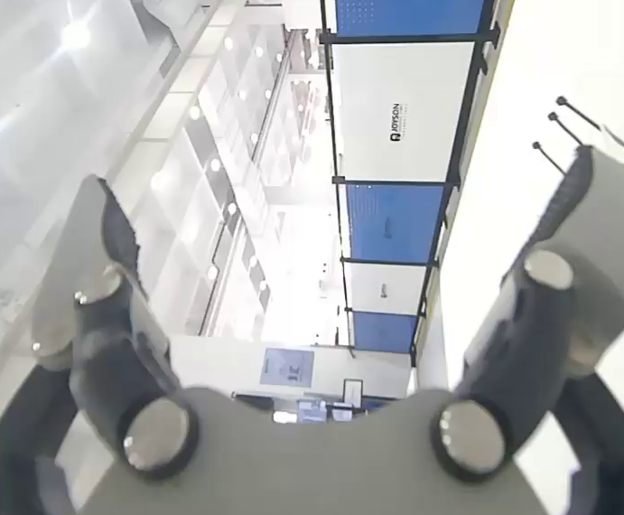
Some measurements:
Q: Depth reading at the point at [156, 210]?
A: 465.5 cm.
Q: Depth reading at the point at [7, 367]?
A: 365.1 cm.
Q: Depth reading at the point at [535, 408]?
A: 6.9 cm.
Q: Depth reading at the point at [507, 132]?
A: 44.7 cm.
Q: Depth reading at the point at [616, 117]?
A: 22.6 cm.
